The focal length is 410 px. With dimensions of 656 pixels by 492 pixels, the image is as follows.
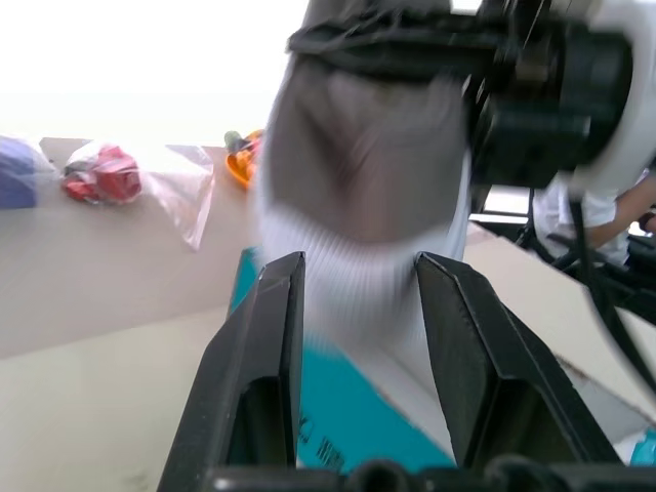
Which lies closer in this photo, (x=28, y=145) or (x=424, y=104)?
(x=424, y=104)

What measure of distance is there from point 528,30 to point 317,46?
0.07 meters

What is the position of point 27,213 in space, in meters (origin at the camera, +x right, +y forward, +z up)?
(-0.286, 0.380, 0.030)

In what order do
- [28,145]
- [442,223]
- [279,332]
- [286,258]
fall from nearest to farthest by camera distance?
[279,332], [286,258], [442,223], [28,145]

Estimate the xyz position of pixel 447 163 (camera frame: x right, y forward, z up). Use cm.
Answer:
(3.8, 12.8, 2.6)

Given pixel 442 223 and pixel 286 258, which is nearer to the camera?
pixel 286 258

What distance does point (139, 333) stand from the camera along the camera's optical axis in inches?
11.42

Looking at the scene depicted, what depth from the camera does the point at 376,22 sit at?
127 millimetres

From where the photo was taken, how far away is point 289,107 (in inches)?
5.43

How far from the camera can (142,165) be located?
0.41m

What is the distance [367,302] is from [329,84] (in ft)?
0.26

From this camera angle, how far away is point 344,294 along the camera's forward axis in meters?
0.11

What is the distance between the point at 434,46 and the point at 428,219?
0.181 ft

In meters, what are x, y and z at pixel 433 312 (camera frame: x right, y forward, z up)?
(0.024, 0.094, -0.015)

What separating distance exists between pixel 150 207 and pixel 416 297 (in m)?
0.41

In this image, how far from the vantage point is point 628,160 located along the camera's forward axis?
0.431 feet

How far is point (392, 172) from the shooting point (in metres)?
0.13

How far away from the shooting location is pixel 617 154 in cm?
13.1

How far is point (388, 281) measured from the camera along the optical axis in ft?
0.34

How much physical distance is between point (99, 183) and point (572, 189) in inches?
16.35

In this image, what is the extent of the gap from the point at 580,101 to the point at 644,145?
2.7 centimetres

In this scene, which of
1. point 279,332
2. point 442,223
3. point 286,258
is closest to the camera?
point 279,332
